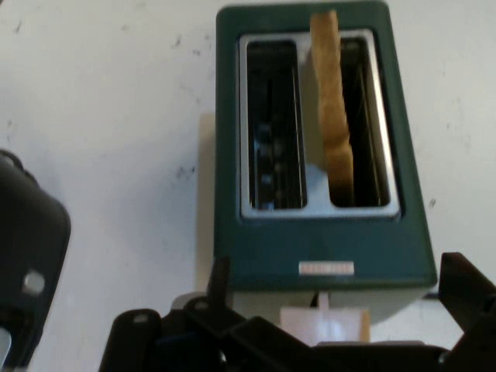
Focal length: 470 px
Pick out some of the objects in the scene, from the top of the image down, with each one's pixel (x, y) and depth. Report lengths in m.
- bread slice: [325, 38]; 0.266 m
- green toaster: [285, 239]; 0.272 m

